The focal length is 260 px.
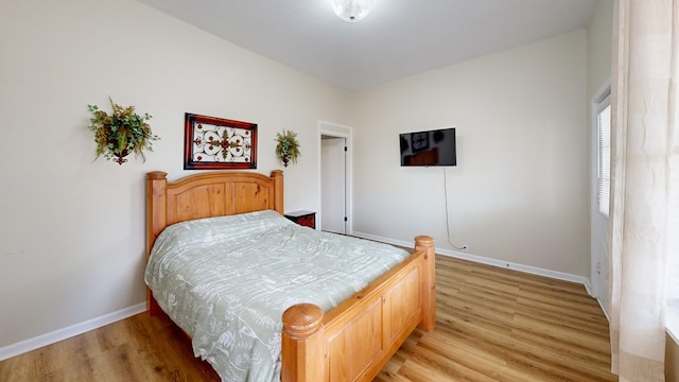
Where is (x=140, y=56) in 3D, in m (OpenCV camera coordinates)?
(-1.84, -1.24, 2.37)

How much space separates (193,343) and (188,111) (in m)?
2.23

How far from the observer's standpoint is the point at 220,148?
116 inches

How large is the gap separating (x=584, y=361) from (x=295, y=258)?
2.10 metres

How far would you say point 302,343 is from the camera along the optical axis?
0.99 metres

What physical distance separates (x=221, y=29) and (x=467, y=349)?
12.4 feet

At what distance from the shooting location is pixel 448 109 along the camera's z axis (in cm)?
378

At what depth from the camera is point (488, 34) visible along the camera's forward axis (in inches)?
114

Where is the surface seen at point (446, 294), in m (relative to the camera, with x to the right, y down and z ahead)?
(1.12, 1.09, 2.70)

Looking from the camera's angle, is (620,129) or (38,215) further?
(38,215)

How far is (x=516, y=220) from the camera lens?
329 centimetres

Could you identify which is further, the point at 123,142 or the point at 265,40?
the point at 265,40

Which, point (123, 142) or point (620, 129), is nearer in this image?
point (620, 129)

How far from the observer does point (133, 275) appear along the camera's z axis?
237cm

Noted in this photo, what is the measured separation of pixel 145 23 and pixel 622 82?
3.47 meters

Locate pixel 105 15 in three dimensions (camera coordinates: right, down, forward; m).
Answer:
(-1.99, -1.49, 2.18)

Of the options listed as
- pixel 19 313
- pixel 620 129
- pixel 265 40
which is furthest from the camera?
pixel 265 40

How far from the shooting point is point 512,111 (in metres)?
3.26

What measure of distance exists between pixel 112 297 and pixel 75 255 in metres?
0.49

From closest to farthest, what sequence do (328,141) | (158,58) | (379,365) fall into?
(379,365)
(158,58)
(328,141)

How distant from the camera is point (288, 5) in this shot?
2.38 metres

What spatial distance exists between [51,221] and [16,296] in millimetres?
556

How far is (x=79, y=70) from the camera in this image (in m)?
2.06
